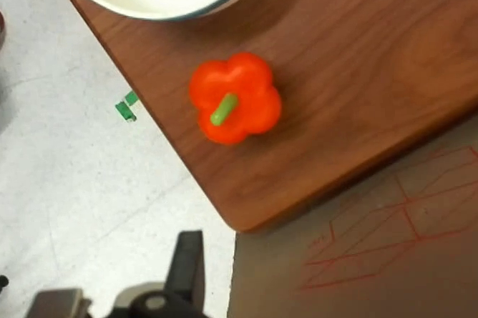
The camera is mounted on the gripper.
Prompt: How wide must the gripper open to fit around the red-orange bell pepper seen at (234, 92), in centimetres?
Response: 4.1 centimetres

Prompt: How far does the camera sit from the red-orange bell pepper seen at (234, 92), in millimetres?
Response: 269 millimetres

